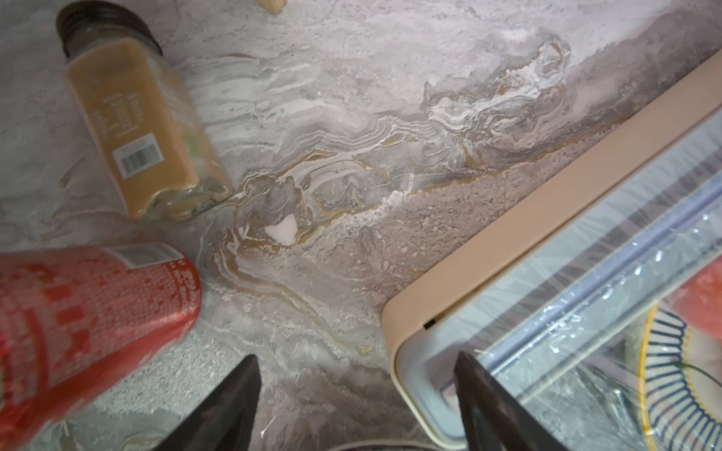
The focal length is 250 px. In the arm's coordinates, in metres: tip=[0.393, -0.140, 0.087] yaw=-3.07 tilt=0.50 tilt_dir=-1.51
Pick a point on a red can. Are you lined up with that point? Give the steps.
Red can: at (77, 312)
Where the gripper would land: (358, 306)
Offset right in the picture ≈ -0.103 m
Offset up in the picture ≈ 0.019 m, ignoring height (the point only appears below the landing spot because of the viewpoint)
Picture right, in the arm's axes = (cos(yaw), sin(yaw)) = (cos(-3.07), sin(-3.07)) = (-0.997, -0.072)
Picture up, in the arm's axes = (-sin(yaw), cos(yaw)) = (0.072, -0.997)
Move = offset right × picture right + offset up × picture up = -0.103 × (-0.997, -0.072) + 0.019 × (0.072, -0.997) = (0.104, -0.012) m
New position = tip + move = (0.393, -0.140) + (0.104, -0.012) = (0.497, -0.152) m
Distance to move = √(0.104² + (-0.012)²) = 0.105 m
Lined up (within 0.02 m)? 0.105 ≥ 0.02, so no
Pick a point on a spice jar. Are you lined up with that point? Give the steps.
Spice jar: at (144, 129)
Where the gripper would land: (358, 306)
Offset right in the picture ≈ -0.105 m
Offset up in the picture ≈ 0.095 m
Picture right, in the arm's axes = (cos(yaw), sin(yaw)) = (cos(-3.07), sin(-3.07)) = (-0.997, -0.072)
Picture up, in the arm's axes = (-sin(yaw), cos(yaw)) = (0.072, -0.997)
Move = offset right × picture right + offset up × picture up = -0.105 × (-0.997, -0.072) + 0.095 × (0.072, -0.997) = (0.112, -0.087) m
New position = tip + move = (0.393, -0.140) + (0.112, -0.087) = (0.505, -0.227) m
Distance to move = √(0.112² + (-0.087)²) = 0.142 m
Lined up (within 0.02 m)? 0.142 ≥ 0.02, so no
